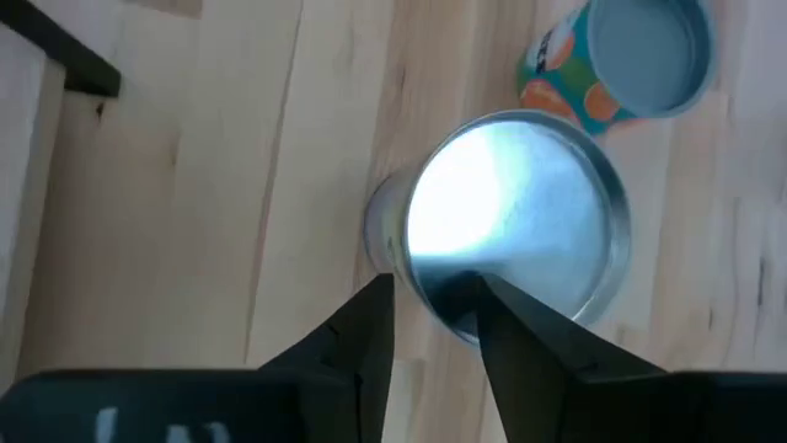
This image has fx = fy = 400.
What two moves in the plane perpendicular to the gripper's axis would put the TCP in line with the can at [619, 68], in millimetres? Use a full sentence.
The in-plane displacement from the gripper axis to the can at [619, 68] amounts to 82 millimetres to the right and 58 millimetres up.
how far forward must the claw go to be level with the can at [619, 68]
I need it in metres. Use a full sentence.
In the pointing direction, the distance still to close between the jaws and the can at [619, 68] is 0.082 metres.
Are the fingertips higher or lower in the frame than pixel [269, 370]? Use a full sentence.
In the frame, the fingertips appear higher than pixel [269, 370].
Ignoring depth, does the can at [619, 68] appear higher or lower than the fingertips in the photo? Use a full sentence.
The can at [619, 68] is higher in the photo.
